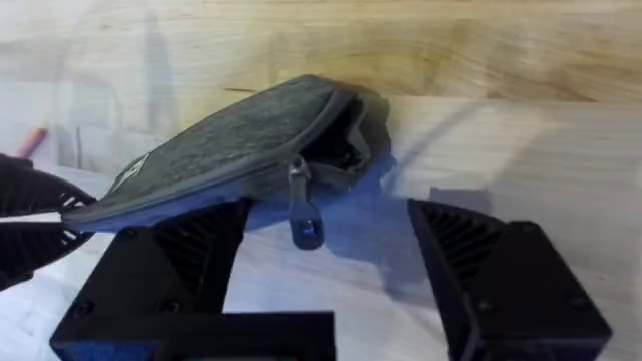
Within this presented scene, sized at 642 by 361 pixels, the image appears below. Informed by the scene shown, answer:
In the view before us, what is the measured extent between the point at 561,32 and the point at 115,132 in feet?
1.241

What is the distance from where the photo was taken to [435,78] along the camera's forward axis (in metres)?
0.231

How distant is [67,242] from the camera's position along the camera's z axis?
25.7 cm

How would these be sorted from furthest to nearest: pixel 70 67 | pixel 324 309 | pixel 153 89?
1. pixel 70 67
2. pixel 153 89
3. pixel 324 309

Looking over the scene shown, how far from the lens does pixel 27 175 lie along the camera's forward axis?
0.241 m

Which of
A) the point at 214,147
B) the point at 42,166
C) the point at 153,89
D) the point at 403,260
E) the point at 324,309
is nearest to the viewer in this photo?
the point at 214,147

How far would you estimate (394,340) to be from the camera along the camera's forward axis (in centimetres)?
25.7

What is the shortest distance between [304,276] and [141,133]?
0.682ft

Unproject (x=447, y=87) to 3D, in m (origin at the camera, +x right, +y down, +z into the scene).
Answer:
(0.076, -0.054, 0.228)

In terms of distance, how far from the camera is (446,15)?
0.738 feet

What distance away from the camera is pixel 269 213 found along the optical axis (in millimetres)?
231

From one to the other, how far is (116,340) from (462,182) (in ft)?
0.646

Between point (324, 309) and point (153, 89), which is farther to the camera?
point (153, 89)

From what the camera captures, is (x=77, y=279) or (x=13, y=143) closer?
(x=77, y=279)

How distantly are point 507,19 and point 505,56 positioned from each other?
0.068 ft

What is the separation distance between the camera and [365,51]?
24.9 centimetres

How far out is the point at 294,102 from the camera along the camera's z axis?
0.226 meters

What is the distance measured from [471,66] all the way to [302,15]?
0.411 ft

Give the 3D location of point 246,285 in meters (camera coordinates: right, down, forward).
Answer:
(-0.067, 0.093, 0.311)

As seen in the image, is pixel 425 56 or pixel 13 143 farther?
pixel 13 143

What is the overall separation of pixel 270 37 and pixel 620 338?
0.292 m

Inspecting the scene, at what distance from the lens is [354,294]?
267 millimetres

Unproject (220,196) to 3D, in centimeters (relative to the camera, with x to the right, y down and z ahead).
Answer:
(-6.1, 1.2, 21.3)
